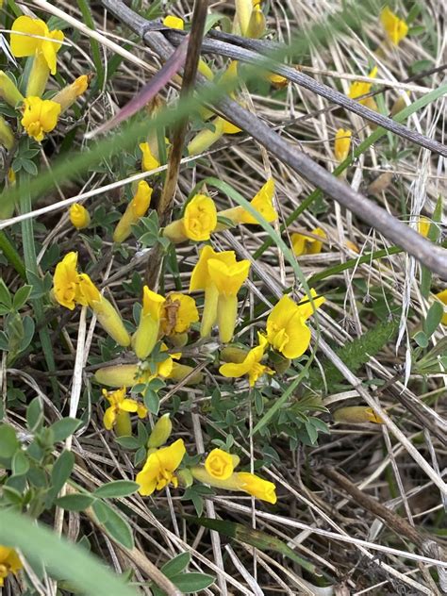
How wide should I open the fingers to get around the yellow flower petal located at x=200, y=218, in centimetres? -> 0.8 cm
To pick up the flower bud located at x=356, y=415, how wide is it across, in centimetres? -> 0.5 cm
How much is the width of the yellow flower located at x=219, y=289, in centimetres? -> 1.2 cm
